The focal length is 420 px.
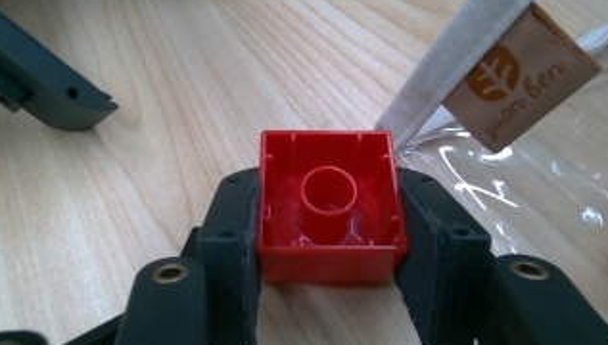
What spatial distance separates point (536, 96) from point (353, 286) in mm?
60

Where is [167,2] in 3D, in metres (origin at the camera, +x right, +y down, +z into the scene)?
(-0.054, -0.068, 0.164)

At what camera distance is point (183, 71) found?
14.4 centimetres

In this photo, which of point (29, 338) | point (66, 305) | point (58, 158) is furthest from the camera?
point (58, 158)

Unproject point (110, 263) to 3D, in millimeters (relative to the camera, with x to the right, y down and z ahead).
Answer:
(-50, 23, 105)

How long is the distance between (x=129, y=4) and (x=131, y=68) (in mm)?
36

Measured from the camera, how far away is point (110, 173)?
12.0cm

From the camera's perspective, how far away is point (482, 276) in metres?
0.07

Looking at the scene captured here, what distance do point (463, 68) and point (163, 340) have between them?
8.1cm

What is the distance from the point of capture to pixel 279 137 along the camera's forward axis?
0.09 meters

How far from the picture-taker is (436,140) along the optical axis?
5.17 inches

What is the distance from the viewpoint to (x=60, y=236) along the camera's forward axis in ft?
0.35

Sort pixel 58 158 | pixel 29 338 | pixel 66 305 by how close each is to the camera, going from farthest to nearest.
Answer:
pixel 58 158
pixel 66 305
pixel 29 338

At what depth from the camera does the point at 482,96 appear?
9.6 cm

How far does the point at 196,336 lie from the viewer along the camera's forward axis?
5.2cm

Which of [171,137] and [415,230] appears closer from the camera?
[415,230]

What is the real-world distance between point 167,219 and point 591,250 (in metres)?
0.12

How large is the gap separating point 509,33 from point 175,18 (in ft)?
0.40

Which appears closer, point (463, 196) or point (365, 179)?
point (365, 179)

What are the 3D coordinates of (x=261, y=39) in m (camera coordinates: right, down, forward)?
(-0.016, -0.050, 0.155)

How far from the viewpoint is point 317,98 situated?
14.0 centimetres

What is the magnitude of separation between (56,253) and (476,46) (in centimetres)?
11.3

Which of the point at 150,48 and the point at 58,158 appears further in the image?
the point at 150,48
